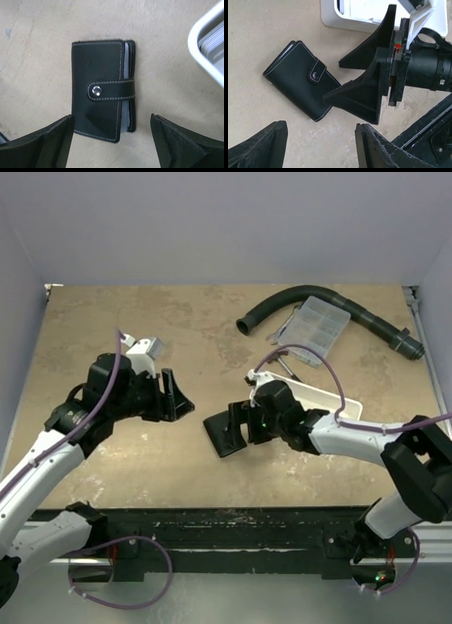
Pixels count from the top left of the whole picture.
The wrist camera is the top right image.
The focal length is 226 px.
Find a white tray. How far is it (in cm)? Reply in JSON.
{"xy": [330, 1], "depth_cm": 33.4}
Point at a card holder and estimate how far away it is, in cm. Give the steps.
Location: (298, 80)
Edge pixels: (288, 99), (322, 62)
Size in the image = √((322 − 288)² + (99 − 62)²) = 50 px
True size ≈ 7.3 cm
Depth = focal length × true size ÷ size in the image = 226 × 7.3 ÷ 50 = 33.0 cm
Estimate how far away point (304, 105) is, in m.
0.326
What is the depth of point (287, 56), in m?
0.310
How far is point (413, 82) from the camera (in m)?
0.265
